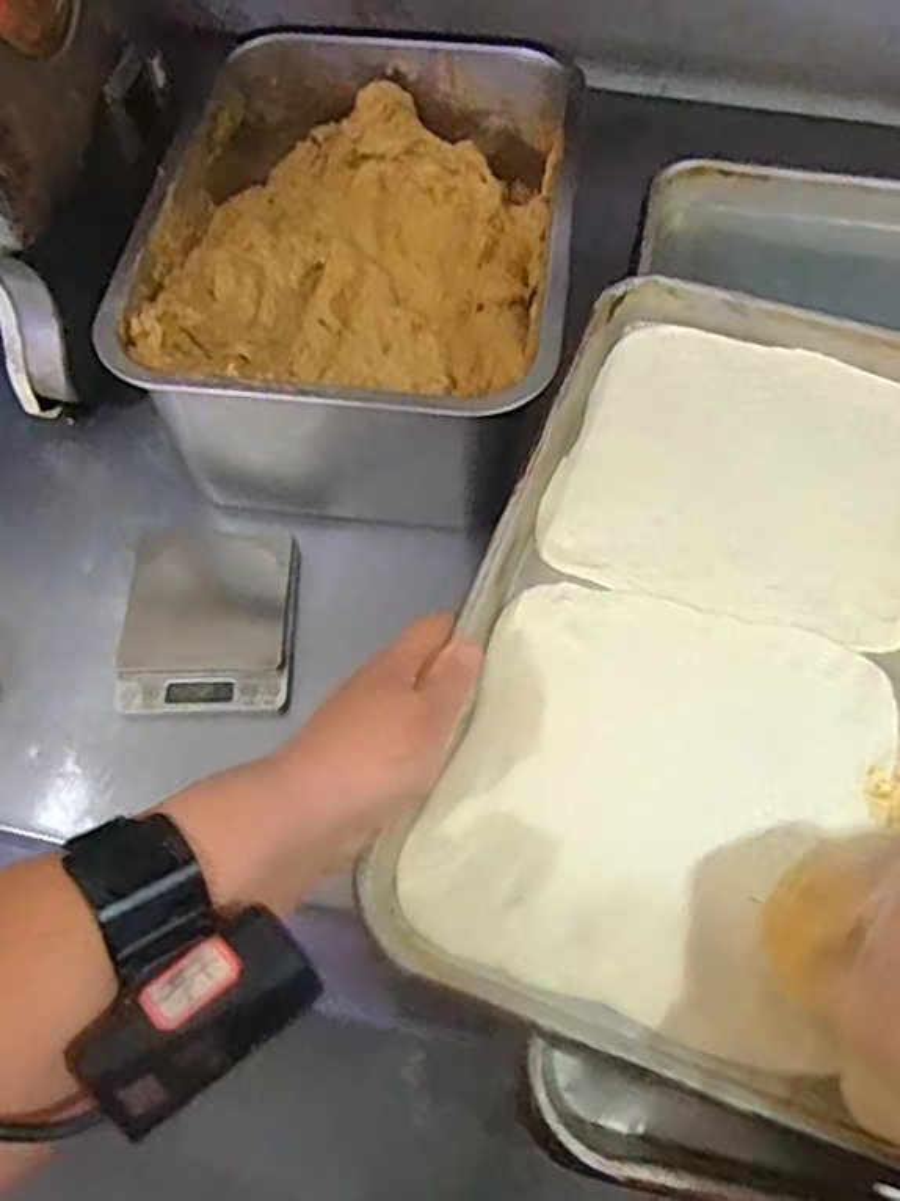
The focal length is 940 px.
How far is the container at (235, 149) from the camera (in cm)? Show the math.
Edge pixels: (336, 31), (336, 519)
Real size ≈ 33.9 cm
Apparent size = 519 - 31 = 488 px
Depth = focal length × real size / apparent size = 940 × 33.9 / 488 = 65.3 cm
